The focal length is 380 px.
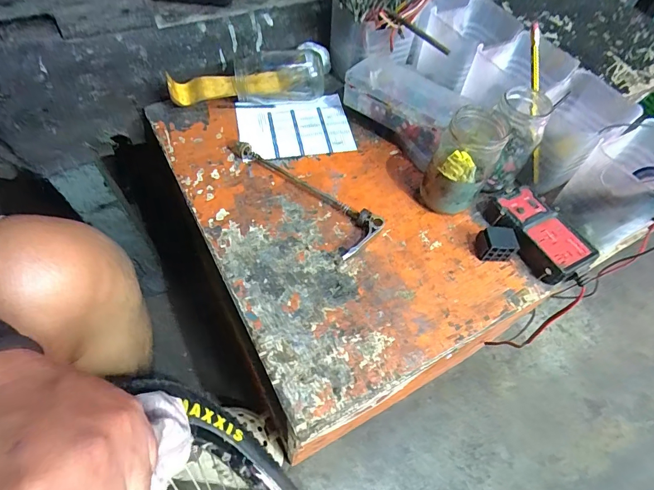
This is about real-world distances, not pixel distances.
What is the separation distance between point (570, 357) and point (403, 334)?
28.04 inches

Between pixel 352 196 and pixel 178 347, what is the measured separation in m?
0.557

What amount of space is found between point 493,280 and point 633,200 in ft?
0.482

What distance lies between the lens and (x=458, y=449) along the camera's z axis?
2.440 ft

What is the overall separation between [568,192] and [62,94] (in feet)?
1.936

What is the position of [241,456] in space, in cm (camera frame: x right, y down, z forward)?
(-12.1, 30.1, 54.6)

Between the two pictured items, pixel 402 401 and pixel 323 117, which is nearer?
pixel 323 117

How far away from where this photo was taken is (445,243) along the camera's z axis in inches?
16.32

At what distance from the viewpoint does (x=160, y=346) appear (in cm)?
76.7

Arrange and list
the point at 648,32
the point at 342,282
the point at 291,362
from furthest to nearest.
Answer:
the point at 648,32 → the point at 342,282 → the point at 291,362

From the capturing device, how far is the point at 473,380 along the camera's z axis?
0.811 m

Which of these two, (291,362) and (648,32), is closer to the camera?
(291,362)

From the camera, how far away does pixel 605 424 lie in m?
0.784

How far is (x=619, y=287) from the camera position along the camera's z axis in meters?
0.973

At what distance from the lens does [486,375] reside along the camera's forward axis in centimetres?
81.5

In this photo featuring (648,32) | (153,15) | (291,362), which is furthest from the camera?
(648,32)

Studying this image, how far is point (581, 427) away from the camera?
77.7cm

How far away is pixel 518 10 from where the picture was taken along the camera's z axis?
0.647 meters

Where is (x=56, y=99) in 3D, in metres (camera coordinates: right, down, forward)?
(-0.317, -0.170, 0.451)

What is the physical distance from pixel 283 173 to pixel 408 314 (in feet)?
0.702

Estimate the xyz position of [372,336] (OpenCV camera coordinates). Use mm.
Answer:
(42, 83, 350)

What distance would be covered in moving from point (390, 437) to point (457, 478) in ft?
0.455

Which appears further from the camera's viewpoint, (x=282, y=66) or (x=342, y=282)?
(x=282, y=66)
